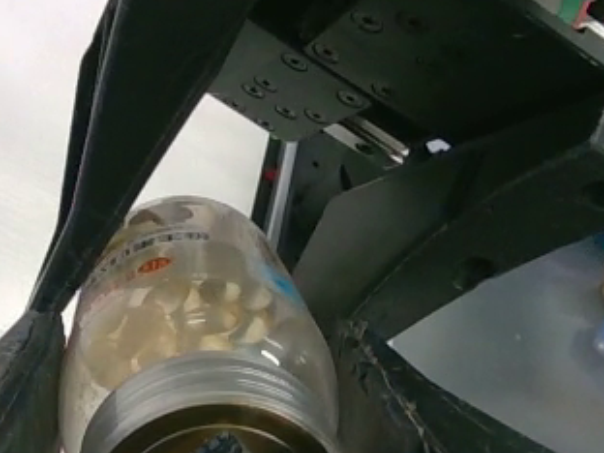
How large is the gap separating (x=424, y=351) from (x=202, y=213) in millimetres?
510

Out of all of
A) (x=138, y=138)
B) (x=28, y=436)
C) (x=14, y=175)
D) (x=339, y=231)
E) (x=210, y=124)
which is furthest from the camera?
(x=210, y=124)

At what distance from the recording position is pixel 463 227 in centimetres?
15.2

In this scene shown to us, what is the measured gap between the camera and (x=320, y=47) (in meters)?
0.155

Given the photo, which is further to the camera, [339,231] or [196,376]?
[339,231]

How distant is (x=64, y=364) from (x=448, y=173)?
9.0cm

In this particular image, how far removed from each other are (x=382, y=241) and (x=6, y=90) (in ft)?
1.380

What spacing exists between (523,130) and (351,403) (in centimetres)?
6.6

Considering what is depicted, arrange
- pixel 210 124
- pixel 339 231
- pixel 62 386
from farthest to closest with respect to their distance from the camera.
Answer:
pixel 210 124 > pixel 339 231 > pixel 62 386

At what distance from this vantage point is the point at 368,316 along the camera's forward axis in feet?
0.553

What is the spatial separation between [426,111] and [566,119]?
0.031 meters

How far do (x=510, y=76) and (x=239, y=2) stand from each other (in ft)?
0.168

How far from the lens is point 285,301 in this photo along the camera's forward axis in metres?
0.133

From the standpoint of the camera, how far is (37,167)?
1.646 feet

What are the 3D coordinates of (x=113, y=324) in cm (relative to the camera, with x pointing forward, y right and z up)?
(12.4, -3.1, -1.6)

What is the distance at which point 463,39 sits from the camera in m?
0.136

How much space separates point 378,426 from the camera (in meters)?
0.098

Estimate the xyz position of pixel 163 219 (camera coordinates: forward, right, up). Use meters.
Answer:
(0.154, -0.028, 0.001)

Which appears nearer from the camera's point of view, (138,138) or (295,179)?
(138,138)

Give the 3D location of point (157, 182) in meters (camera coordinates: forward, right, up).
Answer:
(0.556, -0.107, 0.032)

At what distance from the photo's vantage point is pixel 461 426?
0.092 meters

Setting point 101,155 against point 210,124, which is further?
point 210,124

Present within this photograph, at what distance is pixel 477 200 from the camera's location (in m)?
0.147
